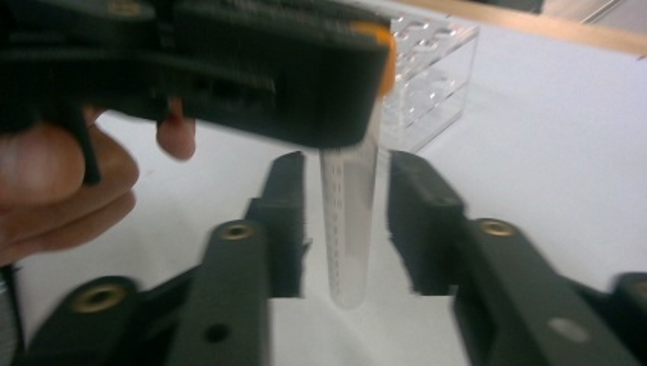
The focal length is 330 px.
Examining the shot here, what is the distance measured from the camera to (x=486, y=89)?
298mm

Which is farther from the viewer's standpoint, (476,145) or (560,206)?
(476,145)

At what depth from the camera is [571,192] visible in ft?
0.689

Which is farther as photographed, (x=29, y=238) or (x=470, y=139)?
(x=470, y=139)

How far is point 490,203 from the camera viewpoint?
0.211 meters

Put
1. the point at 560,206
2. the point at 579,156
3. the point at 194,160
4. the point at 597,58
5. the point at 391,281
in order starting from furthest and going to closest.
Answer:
the point at 597,58, the point at 194,160, the point at 579,156, the point at 560,206, the point at 391,281

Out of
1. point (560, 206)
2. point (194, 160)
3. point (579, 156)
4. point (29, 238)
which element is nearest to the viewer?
point (29, 238)

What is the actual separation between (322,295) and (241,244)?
0.415ft

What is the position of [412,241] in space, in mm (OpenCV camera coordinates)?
(21, 14, 78)

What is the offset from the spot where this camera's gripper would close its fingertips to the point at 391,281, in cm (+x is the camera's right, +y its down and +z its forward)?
(2.9, 4.8, 7.1)

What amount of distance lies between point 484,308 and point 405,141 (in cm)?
20.1

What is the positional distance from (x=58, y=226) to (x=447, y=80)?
255 millimetres

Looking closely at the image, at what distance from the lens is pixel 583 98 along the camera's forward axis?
272mm

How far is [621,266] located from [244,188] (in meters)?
0.232

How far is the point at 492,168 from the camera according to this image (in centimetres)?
23.2

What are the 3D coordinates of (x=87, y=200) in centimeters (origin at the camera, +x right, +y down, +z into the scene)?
(-8.9, 0.7, 12.5)

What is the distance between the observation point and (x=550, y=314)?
1.93 inches

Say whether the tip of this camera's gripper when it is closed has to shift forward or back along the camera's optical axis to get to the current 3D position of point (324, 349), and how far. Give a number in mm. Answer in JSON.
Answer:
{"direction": "forward", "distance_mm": 51}

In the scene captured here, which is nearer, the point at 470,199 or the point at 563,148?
the point at 470,199

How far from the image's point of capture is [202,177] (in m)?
0.262

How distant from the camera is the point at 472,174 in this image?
0.757 ft

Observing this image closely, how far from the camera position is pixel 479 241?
0.066m

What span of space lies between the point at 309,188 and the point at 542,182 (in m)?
0.157

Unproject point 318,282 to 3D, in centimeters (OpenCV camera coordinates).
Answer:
(-0.3, 5.7, 18.8)

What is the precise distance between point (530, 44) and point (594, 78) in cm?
7.6

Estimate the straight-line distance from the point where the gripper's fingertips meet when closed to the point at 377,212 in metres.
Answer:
0.111

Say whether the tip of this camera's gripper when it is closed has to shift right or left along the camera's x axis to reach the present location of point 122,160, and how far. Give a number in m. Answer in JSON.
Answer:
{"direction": "left", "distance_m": 0.090}
